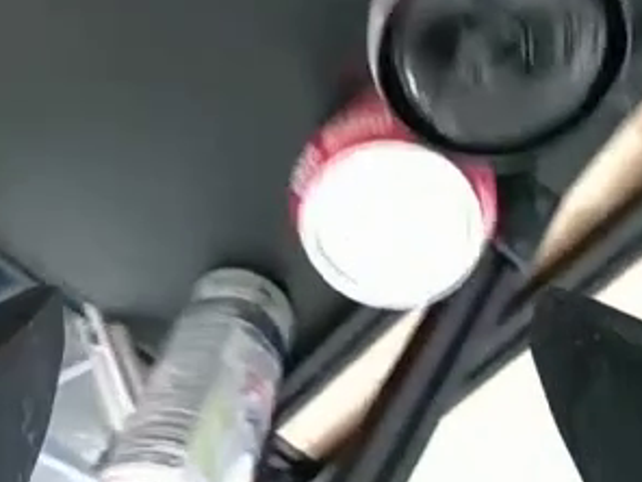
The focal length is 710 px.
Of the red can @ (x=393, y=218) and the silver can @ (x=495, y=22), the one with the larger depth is the red can.
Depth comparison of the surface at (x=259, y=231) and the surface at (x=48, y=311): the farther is the surface at (x=259, y=231).
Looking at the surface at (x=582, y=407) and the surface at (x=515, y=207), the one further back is the surface at (x=515, y=207).
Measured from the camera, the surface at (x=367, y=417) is 27 cm away.
